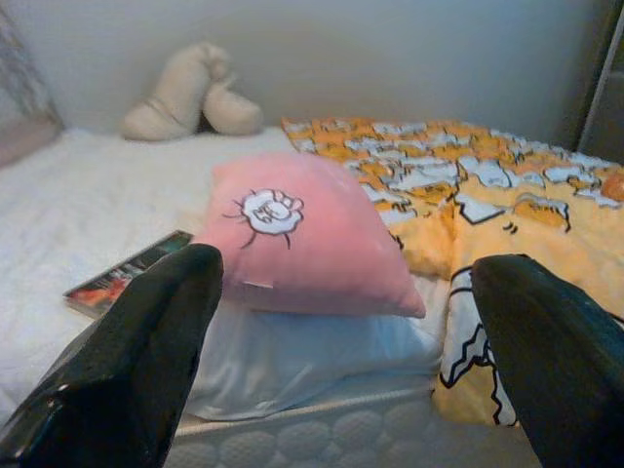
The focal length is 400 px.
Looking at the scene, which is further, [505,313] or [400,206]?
[400,206]

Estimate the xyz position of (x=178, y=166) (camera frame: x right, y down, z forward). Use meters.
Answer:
(-0.345, -0.171, 1.005)

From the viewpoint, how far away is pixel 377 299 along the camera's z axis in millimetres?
415

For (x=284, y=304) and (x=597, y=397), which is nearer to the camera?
(x=597, y=397)

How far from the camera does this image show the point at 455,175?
3.026 feet

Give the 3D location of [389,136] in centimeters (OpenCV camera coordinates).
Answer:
(24.5, -32.9, 133.8)

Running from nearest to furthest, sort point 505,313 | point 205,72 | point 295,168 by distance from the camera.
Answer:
point 505,313 → point 295,168 → point 205,72

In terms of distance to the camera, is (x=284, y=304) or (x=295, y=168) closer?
(x=284, y=304)

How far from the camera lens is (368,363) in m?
0.47

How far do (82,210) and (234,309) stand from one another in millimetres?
451

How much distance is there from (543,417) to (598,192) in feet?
3.04

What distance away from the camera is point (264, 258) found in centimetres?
39.5

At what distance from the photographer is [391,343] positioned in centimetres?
47.4

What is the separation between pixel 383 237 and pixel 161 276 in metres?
0.40

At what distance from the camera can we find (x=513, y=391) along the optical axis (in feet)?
0.27

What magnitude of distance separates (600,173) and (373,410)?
0.83 metres

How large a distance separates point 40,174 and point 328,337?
861mm

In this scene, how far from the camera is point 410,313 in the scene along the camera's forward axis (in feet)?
1.40

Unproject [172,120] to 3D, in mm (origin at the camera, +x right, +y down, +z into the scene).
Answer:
(-468, -370, 1297)

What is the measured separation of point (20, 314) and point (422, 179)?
75.9cm

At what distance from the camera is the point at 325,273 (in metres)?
0.40

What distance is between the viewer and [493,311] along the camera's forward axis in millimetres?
91

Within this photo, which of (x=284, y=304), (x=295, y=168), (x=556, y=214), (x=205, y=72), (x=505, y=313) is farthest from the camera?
(x=205, y=72)
